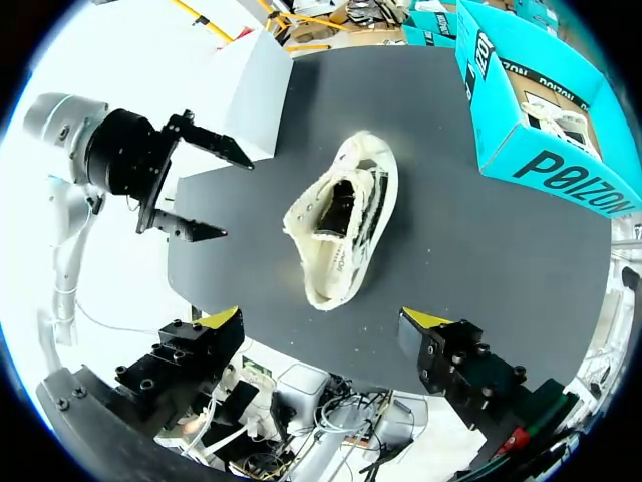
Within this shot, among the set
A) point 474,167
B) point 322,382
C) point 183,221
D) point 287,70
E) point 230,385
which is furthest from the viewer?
point 230,385

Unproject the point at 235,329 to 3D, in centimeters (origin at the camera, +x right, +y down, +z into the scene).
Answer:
(-4.4, 4.6, 9.3)

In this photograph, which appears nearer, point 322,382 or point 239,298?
point 239,298

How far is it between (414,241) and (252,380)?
5.770 ft

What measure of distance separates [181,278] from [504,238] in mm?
759

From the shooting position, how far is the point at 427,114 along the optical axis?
0.279 metres

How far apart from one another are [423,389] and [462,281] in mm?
196

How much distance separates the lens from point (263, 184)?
15.79 inches

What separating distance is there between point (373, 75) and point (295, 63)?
0.721 feet

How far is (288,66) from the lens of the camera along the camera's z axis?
382mm

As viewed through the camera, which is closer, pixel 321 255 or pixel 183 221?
pixel 183 221

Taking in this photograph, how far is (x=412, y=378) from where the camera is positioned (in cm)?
27.1

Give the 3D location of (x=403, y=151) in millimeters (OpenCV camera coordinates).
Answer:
(129, -138, 297)

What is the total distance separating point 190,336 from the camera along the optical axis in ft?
0.205

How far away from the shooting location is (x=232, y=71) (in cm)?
34.2

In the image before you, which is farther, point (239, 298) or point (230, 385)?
point (230, 385)

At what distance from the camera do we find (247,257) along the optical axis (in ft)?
1.341

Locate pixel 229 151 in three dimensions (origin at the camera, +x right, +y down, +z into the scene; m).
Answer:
(-0.098, -0.092, 0.195)

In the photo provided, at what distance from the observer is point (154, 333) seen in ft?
3.831

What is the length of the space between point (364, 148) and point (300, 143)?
166 mm

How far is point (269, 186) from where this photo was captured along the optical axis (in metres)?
0.394

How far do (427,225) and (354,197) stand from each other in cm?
11.8

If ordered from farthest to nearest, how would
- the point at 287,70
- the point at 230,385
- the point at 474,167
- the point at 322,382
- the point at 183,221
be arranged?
the point at 230,385, the point at 322,382, the point at 287,70, the point at 474,167, the point at 183,221
